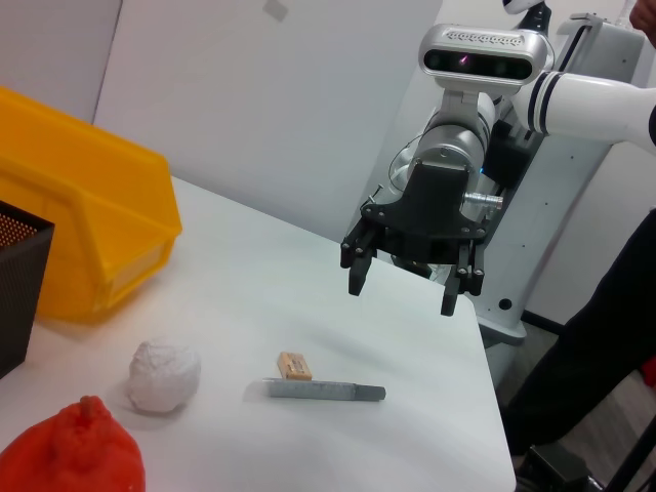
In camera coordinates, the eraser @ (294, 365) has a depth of 53.6 centimeters.
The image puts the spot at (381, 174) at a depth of 253.6 centimeters.
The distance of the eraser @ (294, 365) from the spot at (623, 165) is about 253.1 centimeters.
